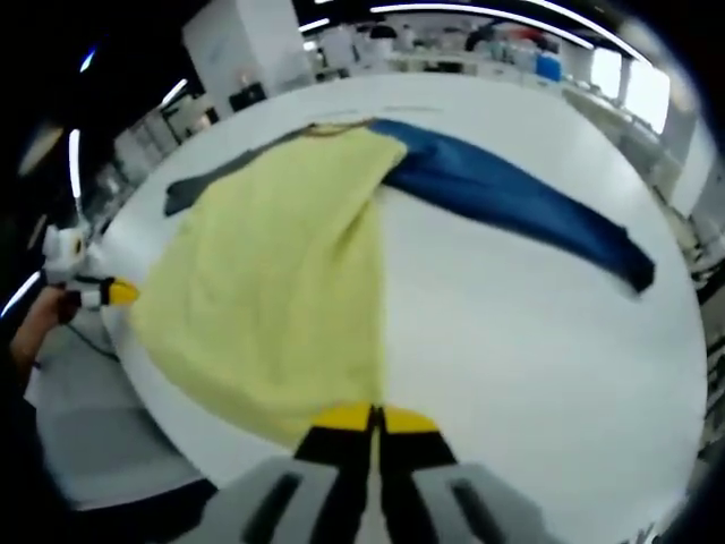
Along the viewing direction, how far away is the blue sleeve at [521, 210]? Use centimetres. Return JSON.
Answer: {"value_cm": 16.7}
For the log: distance between the blue sleeve at [521, 210] and the spot at pixel [322, 258]? Use centimetres. Return JSON.
Answer: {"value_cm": 17.3}
Depth to the spot at pixel [237, 345], please. Use centimetres. Return JSON.
Answer: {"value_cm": 15.3}
depth from camera for the spot at pixel [374, 485]
Use centimetres. Return JSON.
Answer: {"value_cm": 9.0}
Camera distance of the spot at pixel [475, 231]? Use centimetres. Return JSON.
Answer: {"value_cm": 16.7}
How far does the spot at pixel [574, 324] sit from the spot at pixel [374, 485]? Use centimetres. Return JSON.
Answer: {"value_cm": 15.7}
farther from camera: the spot at pixel [322, 258] than the spot at pixel [437, 465]? Return JSON.
Answer: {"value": true}
What's the 3D distance the spot at pixel [437, 465] to the spot at pixel [237, 345]? Use centimetres. Return JSON.
Answer: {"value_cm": 15.3}
